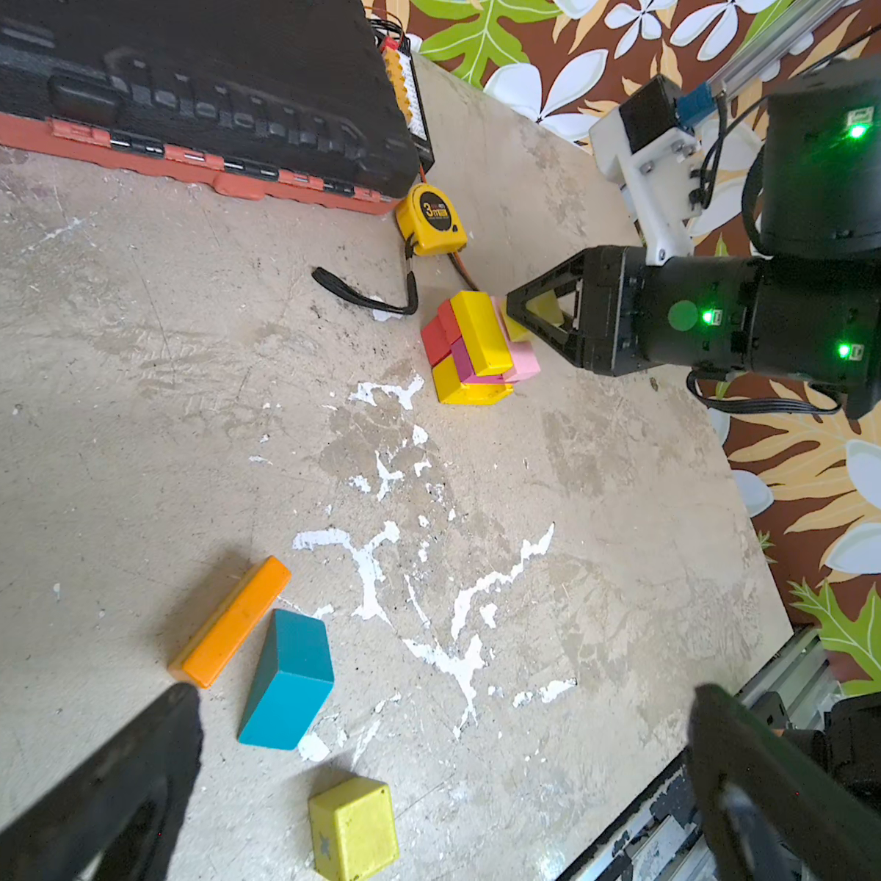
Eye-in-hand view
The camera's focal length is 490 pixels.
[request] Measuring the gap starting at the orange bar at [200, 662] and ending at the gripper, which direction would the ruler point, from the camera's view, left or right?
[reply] right
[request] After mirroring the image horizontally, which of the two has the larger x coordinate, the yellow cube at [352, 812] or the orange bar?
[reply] the orange bar
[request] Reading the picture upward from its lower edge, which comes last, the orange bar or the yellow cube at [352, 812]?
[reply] the orange bar
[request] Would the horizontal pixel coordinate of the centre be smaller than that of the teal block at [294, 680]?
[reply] no
